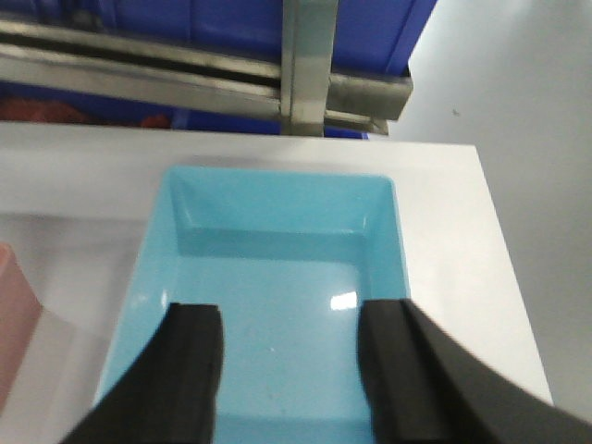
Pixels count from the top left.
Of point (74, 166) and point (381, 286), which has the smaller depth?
point (381, 286)
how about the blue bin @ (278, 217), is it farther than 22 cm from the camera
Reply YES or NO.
YES.
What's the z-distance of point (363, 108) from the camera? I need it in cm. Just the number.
63.3
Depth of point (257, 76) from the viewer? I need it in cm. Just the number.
62.2
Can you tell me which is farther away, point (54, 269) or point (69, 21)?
point (69, 21)
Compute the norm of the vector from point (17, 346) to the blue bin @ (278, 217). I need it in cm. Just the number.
27.0
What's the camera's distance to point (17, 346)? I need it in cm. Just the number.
41.6
